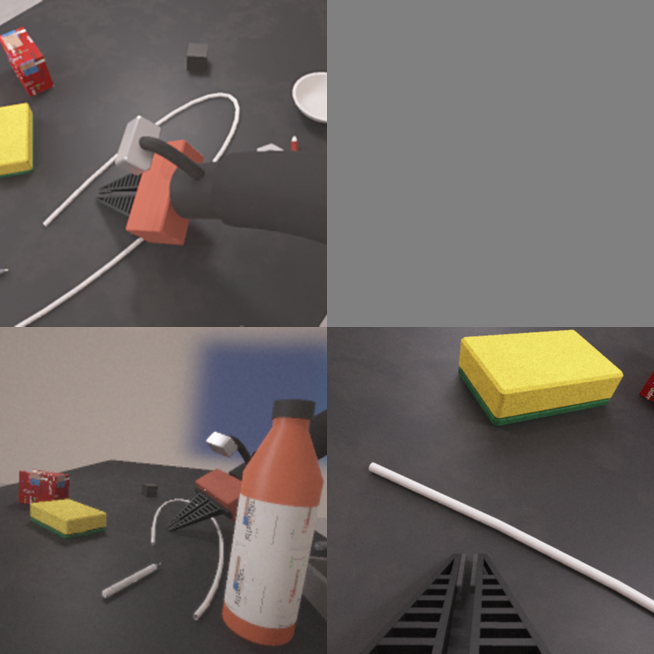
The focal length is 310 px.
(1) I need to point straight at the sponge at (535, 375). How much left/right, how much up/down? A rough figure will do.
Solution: 41 mm right, then 87 mm up
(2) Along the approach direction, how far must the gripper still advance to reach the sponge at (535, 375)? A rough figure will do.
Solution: 96 mm
